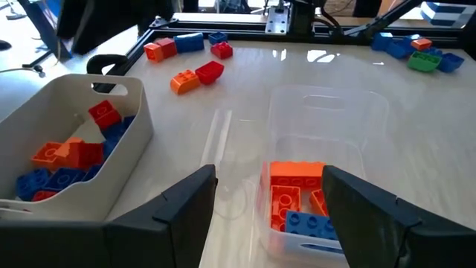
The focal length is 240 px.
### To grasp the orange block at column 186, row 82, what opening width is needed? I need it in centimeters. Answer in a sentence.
A gripper closing on the orange block at column 186, row 82 needs an opening of about 3.6 cm.

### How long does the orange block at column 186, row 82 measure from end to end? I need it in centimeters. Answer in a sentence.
A ruler laid along the orange block at column 186, row 82 would read about 5.2 cm.

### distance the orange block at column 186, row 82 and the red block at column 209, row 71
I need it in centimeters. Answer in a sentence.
The orange block at column 186, row 82 and the red block at column 209, row 71 sit about 4.9 cm from each other.

